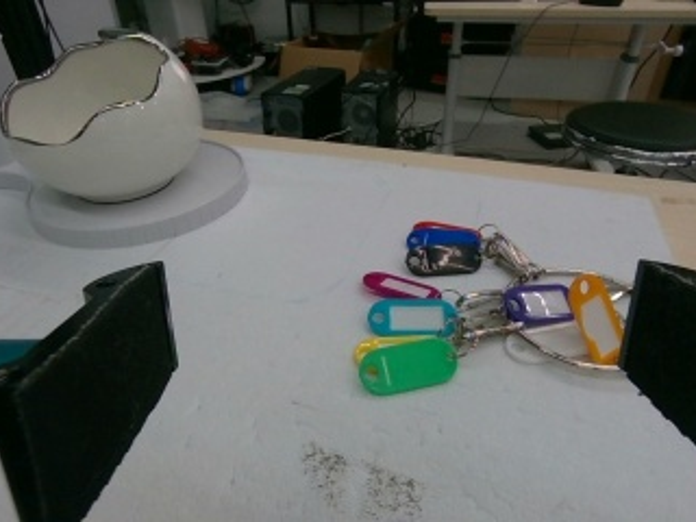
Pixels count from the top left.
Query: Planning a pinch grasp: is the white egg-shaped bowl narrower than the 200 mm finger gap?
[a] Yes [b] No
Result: a
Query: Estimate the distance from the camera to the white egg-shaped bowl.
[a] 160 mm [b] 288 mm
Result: b
